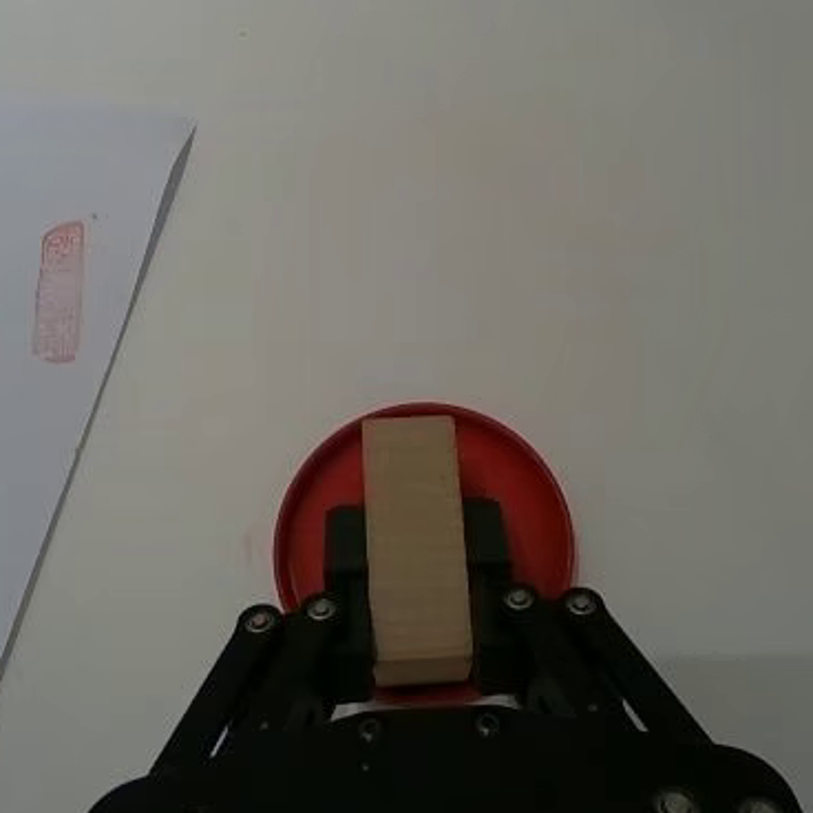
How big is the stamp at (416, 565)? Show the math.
Physical size ≈ 4.7 cm
Edge pixels: (407, 419), (424, 683)
Size in the image = √((424 - 407)² + (683 - 419)²) = 265 px
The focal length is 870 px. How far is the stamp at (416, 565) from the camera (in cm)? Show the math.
Distance from the camera = focal length × physical size / size in the image = 870 × 4.7 / 265 = 15.4 cm
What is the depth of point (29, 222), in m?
0.245
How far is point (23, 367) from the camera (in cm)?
22.4
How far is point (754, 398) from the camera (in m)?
0.199
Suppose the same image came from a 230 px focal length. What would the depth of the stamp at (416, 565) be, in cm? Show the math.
Distance from the camera = focal length × physical size / size in the image = 230 × 4.7 / 265 = 4.1 cm
